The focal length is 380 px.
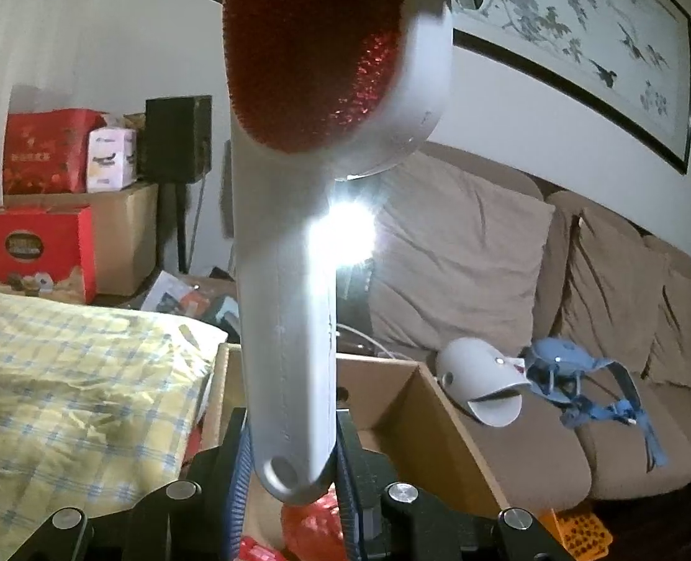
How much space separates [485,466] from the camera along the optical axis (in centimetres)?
29.4

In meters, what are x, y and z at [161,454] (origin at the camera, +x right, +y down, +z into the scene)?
(-0.148, 0.142, 0.262)

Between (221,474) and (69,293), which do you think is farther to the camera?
(69,293)

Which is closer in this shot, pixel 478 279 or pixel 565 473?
pixel 565 473

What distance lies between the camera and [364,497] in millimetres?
74

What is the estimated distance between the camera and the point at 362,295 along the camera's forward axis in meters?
0.682

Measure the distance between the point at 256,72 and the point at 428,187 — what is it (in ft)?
3.143

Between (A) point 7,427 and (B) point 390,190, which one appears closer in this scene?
(A) point 7,427

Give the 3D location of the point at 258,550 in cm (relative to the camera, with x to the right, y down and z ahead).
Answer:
(-6.8, 23.0, 26.2)

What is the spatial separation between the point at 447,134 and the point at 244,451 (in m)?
1.266

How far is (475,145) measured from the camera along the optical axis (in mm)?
1201

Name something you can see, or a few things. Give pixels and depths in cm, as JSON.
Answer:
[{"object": "checked tablecloth", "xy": [9, 404], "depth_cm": 24.5}, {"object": "lint brush", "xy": [300, 255], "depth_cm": 8.6}, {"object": "cardboard box", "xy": [431, 404], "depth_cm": 39.3}, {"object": "sofa", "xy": [611, 305], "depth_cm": 105.8}]

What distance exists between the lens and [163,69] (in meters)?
0.995

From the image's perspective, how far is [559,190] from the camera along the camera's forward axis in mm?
1209

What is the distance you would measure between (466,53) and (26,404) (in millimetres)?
1416

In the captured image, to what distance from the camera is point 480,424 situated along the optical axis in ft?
2.275

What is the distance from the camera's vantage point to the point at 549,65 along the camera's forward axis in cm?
111.1

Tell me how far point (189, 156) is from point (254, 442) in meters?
0.888
